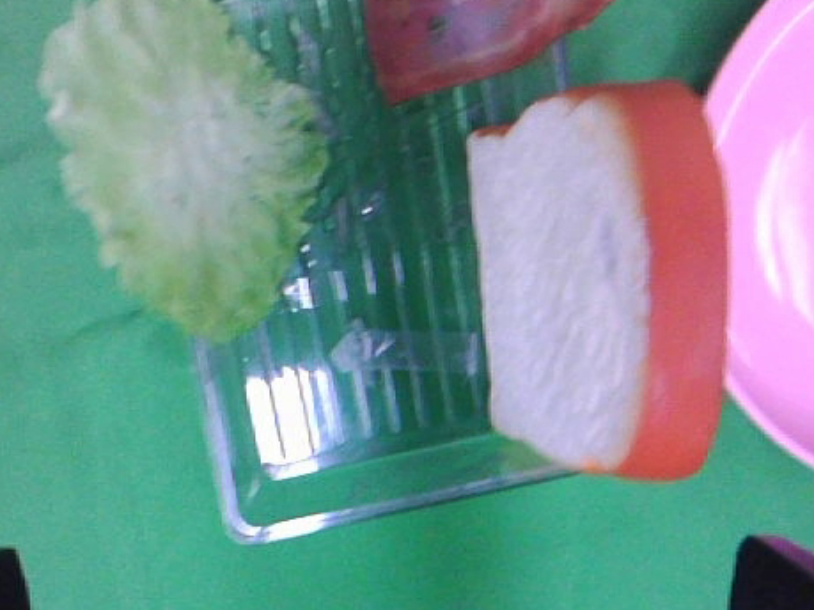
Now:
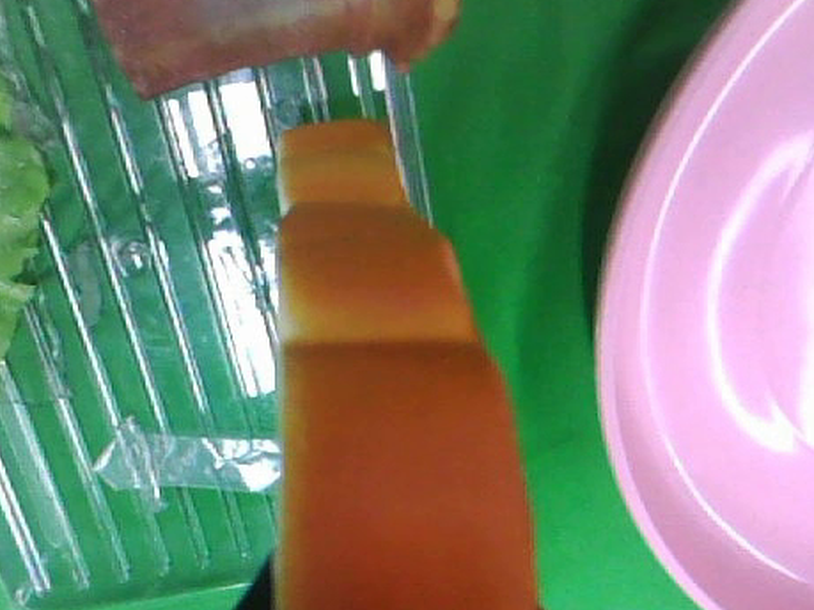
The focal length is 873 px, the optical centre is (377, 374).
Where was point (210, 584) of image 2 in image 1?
[398, 449]
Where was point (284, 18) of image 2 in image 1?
[479, 61]
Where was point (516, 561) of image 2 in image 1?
moved
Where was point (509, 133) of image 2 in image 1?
hidden
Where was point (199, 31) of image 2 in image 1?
[430, 67]
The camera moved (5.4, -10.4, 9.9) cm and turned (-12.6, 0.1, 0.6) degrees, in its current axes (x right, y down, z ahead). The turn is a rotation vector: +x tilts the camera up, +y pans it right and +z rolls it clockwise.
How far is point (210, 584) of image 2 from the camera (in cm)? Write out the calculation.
Match in image 1: (398, 449)
Lens distortion: small
With the camera's turn undone = (398, 449) rotated by (12.6, -0.1, -0.6) degrees = (396, 256)
Parallax in y = 256 − 584 = -328 px
Pixels from centre = 256 − 374 = -118 px
Depth = (focal length × move down − pixels from centre × move ahead) ÷ parallax = (873 × (-10.4) − (-118) × 9.9) ÷ (-328) = (-9079.2 − (-1168.2)) ÷ (-328) = -7911 ÷ (-328) = 24.1 cm
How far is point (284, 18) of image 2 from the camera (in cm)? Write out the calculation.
Match in image 1: (479, 61)
Lens distortion: small
With the camera's turn undone = (479, 61) rotated by (12.6, -0.1, -0.6) degrees = (484, -180)
Parallax in x = 484 − 284 = 200 px
Pixels from centre = 484 − 377 = 107 px
Depth = (focal length × move right − pixels from centre × move ahead) ÷ parallax = (873 × 5.4 − 107 × 9.9) ÷ 200 = (4714.2 − 1059.3) ÷ 200 = 3654.9 ÷ 200 = 18.3 cm
